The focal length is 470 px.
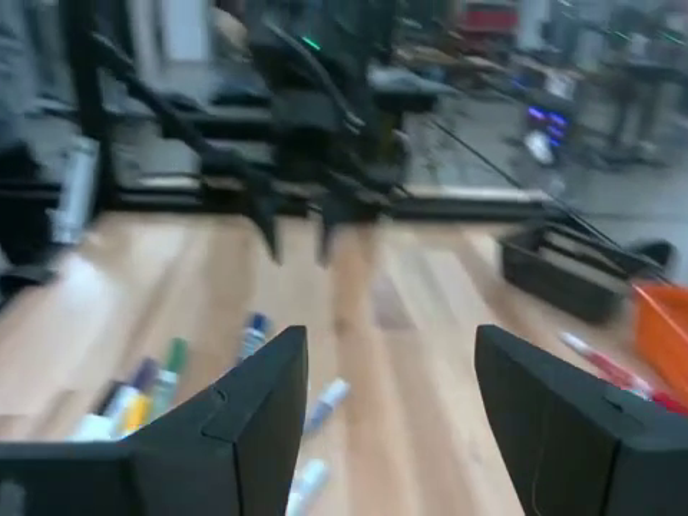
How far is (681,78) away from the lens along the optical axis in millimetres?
4186

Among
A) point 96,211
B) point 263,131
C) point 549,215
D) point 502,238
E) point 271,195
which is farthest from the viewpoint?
point 263,131

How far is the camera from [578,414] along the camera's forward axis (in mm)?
66

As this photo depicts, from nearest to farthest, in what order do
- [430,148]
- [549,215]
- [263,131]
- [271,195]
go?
[271,195] → [549,215] → [263,131] → [430,148]

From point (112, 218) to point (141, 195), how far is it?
60 mm

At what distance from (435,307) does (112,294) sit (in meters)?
0.35

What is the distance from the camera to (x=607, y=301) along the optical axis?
1.571 feet

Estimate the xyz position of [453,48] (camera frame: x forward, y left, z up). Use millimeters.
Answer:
(4267, -1010, 1933)

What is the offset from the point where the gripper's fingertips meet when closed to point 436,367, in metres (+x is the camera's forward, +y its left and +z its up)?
(0.311, -0.072, -0.080)

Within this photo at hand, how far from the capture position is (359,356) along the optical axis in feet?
1.40

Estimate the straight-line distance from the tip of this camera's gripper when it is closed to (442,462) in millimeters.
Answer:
260

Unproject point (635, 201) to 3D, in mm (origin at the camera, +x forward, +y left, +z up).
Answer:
(3538, -2243, 435)

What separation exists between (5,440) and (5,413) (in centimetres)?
2.9

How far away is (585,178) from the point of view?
3.35 metres

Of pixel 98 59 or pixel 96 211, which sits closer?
pixel 98 59

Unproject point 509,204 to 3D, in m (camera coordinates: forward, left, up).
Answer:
(0.795, -0.284, 0.092)

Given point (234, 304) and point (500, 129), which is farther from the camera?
point (500, 129)

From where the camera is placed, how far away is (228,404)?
0.223ft

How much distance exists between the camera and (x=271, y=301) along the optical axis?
0.50 m

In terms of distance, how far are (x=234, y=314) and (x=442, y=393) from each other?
21.8 cm

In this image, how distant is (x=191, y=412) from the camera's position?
6.6cm

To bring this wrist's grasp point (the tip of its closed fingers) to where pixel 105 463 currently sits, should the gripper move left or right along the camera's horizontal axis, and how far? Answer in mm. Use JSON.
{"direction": "left", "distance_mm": 30}

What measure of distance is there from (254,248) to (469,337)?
298 millimetres

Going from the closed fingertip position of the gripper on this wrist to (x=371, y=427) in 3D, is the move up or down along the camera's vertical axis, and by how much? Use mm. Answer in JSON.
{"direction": "down", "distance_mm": 110}

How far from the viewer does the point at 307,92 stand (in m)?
0.39

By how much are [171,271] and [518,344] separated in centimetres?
50.9

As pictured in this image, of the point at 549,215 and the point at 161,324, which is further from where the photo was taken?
the point at 549,215
